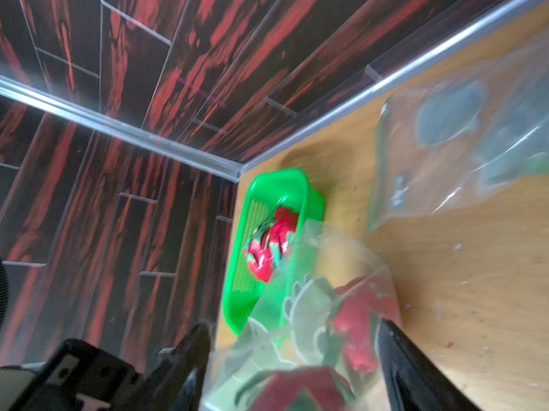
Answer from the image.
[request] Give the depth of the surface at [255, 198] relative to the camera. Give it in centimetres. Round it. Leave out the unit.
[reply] 67
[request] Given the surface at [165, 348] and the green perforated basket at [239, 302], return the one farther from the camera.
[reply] surface at [165, 348]
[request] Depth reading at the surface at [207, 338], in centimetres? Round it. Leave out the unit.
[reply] 10
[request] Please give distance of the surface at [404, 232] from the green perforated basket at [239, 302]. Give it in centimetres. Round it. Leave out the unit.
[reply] 46
